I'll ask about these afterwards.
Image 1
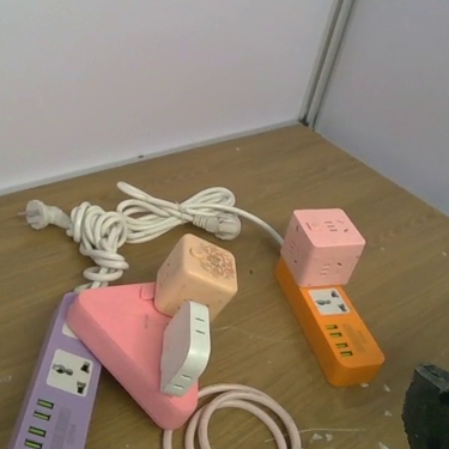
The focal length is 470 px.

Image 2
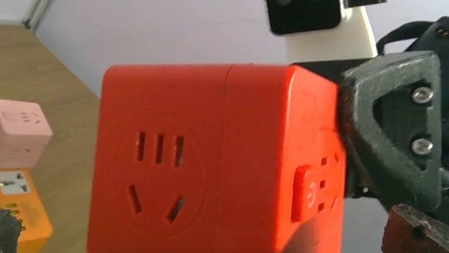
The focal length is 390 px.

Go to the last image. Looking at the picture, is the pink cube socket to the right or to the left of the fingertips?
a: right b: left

b: left

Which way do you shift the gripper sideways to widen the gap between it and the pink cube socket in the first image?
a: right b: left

b: left

